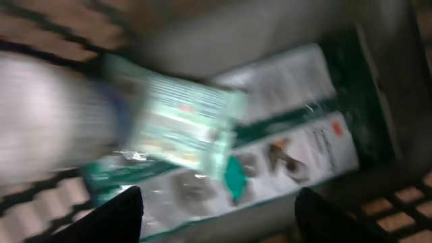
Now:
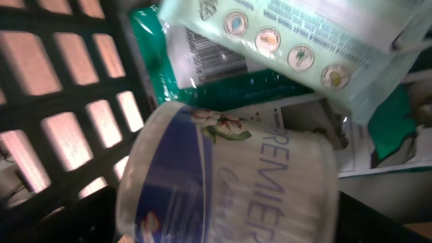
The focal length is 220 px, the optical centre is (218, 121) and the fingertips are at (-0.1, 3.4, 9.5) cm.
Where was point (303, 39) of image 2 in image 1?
[169, 140]
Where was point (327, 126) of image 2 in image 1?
[199, 184]
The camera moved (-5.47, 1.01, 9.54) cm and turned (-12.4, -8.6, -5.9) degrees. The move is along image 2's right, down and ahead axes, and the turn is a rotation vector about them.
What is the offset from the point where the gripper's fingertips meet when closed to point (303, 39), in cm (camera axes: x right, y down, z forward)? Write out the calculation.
Same point in image 1: (169, 140)
Lens distortion: small
With the camera's turn undone = (169, 140) rotated by (12.4, 8.6, 5.9) degrees = (203, 89)
Shift in x = 203 - 303 = -100 px
Pixels from centre = 203 - 218 = -15 px
Depth = (focal length * move right - pixels from centre * move ahead) / shift = (220 * (-5.47) - (-15) * 9.54) / (-100) = (-1203.4 - (-143.1)) / (-100) = -1060.3 / (-100) = 10.6 cm
Right of the camera = (x - centre x) * depth / focal length = (303 - 218) * 10.6 / 220 = 4.1 cm
Down from the camera = (y - centre y) * depth / focal length = (39 - 121) * 10.6 / 220 = -4.0 cm
Offset = (right, down, depth) - fingertips = (4.1, -4.0, 10.6) - (-0.1, 3.4, 9.5) = (4.2, -7.4, 1.1) cm
Would closing now pinch that exact spot? no
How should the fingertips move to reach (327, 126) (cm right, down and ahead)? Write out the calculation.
Same point in image 1: (199, 184)
Lens distortion: small
With the camera's turn undone = (199, 184) rotated by (12.4, 8.6, 5.9) degrees = (229, 134)
Shift in x = 229 - 327 = -98 px
Pixels from centre = 229 - 218 = 11 px
Depth = (focal length * move right - pixels from centre * move ahead) / shift = (220 * (-5.47) - 11 * 9.54) / (-98) = (-1203.4 - 104.94) / (-98) = -1308.34 / (-98) = 13.4 cm
Right of the camera = (x - centre x) * depth / focal length = (327 - 218) * 13.4 / 220 = 6.6 cm
Down from the camera = (y - centre y) * depth / focal length = (126 - 121) * 13.4 / 220 = 0.3 cm
Offset = (right, down, depth) - fingertips = (6.6, 0.3, 13.4) - (-0.1, 3.4, 9.5) = (6.7, -3.1, 3.9) cm
Would closing now pinch that exact spot? no
